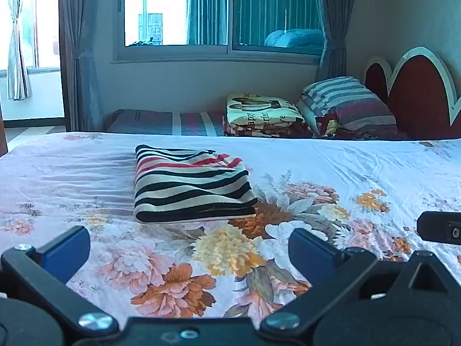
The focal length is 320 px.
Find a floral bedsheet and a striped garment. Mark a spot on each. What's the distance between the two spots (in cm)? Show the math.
Floral bedsheet: at (363, 195), depth ≈ 61.6 cm
Striped garment: at (178, 185), depth ≈ 56.9 cm
Offset in the image plane ≈ 40.0 cm
Depth offset = 61.6 − 56.9 = 4.7 cm
Total distance = √(offset in the image plane² + depth offset²) = √(40.0² + 4.7²) = 40.3 cm
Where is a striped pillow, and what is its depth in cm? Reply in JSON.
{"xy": [358, 108], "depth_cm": 168.7}
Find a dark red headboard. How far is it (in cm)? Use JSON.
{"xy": [419, 92], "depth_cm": 157.8}
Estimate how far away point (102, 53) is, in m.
2.153
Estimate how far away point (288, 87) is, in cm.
228.8
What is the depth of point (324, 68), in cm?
219.8
